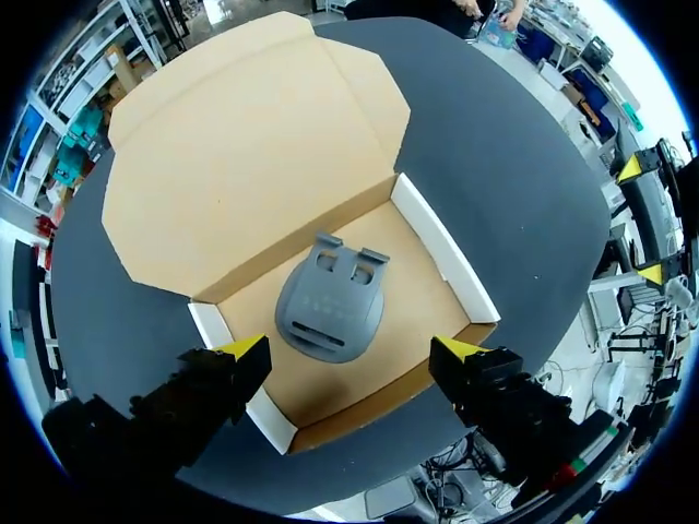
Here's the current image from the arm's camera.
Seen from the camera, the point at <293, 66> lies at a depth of 122 mm.
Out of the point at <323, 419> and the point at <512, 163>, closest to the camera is the point at <323, 419>.
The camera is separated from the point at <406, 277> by 187 mm.
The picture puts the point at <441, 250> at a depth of 169 mm.
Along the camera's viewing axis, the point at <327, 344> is 157 mm out.
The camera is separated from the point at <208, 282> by 145 mm.
